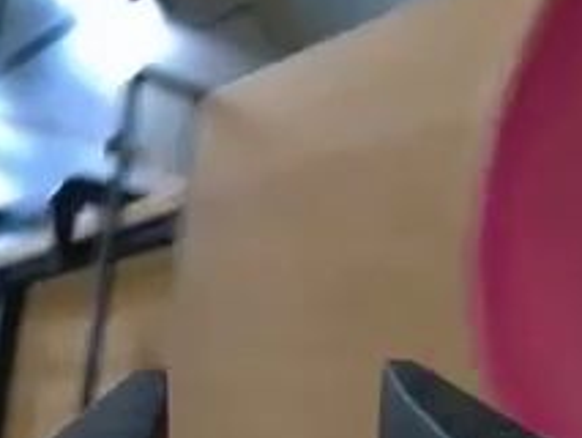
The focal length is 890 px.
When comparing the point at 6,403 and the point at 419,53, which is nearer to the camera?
the point at 419,53

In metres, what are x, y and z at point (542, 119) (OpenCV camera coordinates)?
(0.059, -0.024, 0.222)

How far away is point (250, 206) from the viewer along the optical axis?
13.86 inches

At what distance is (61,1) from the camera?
3.055 metres

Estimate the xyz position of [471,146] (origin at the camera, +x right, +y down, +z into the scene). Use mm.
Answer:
(54, -22, 281)

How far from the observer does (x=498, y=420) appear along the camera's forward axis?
8.8 cm

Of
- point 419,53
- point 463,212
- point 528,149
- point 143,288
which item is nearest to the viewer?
point 528,149

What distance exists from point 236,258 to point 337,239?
0.053 metres

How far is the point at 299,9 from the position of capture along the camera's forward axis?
2078 millimetres

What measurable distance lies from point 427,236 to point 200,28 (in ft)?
7.073

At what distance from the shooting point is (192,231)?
374 millimetres

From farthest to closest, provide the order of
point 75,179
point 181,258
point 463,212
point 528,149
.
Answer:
point 75,179, point 181,258, point 463,212, point 528,149

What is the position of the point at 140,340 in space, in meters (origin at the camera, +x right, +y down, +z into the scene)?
(-0.111, 0.089, 0.636)

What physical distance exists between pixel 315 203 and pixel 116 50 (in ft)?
8.058

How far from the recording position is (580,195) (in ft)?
0.719

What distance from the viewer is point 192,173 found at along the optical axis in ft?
1.267

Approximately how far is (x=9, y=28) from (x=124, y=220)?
2948 mm

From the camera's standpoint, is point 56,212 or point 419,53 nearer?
point 419,53

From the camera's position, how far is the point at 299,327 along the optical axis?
0.312 m

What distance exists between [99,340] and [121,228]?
0.290 ft

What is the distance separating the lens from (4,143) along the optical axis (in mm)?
3096

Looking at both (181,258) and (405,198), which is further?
(181,258)

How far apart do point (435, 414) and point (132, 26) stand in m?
2.668
